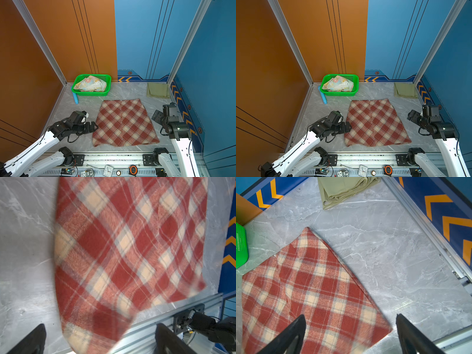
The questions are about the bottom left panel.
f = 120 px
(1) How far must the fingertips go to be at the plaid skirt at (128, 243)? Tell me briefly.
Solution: Around 0.18 meters, I'd say.
